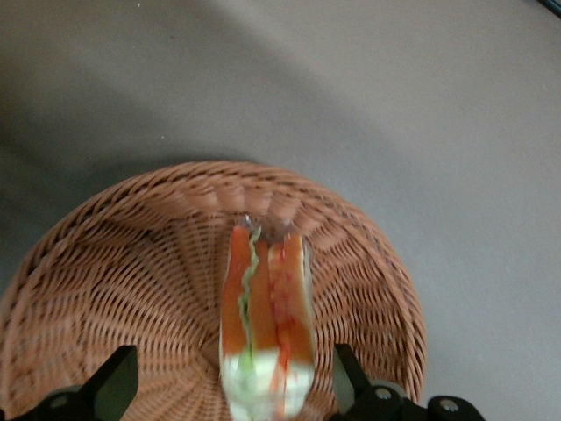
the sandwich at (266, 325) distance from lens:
194 mm
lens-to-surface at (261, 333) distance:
191 mm
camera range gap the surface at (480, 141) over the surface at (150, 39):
49 mm
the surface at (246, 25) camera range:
258 mm
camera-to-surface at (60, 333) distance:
236 mm
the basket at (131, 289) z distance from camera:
248 mm
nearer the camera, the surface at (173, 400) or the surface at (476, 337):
The surface at (173, 400)
